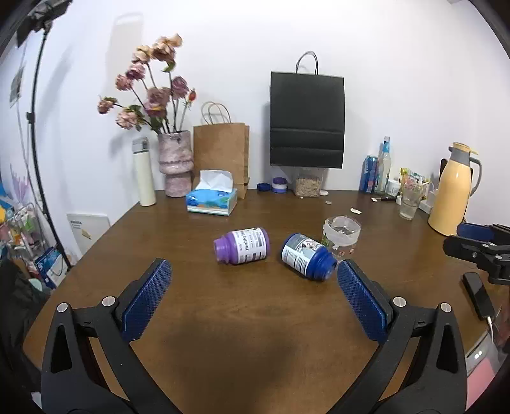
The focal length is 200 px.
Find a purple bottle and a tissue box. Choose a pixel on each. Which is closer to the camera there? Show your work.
Purple bottle: at (248, 245), depth ≈ 35.0 cm
Tissue box: at (211, 202), depth ≈ 54.8 cm
Depths: 35.0 < 54.8
Closer: purple bottle
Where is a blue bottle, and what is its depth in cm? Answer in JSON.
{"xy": [305, 255], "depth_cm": 31.7}
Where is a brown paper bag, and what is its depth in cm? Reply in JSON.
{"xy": [220, 146], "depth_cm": 66.0}
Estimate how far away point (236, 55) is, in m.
0.583
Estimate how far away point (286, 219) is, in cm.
54.7
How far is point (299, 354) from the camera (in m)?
0.195
